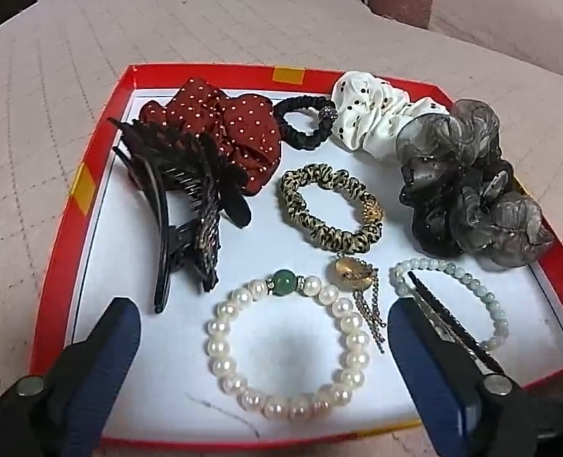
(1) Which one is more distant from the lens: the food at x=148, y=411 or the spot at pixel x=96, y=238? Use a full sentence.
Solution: I can't find the food in this picture.
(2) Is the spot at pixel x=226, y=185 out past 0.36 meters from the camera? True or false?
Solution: false
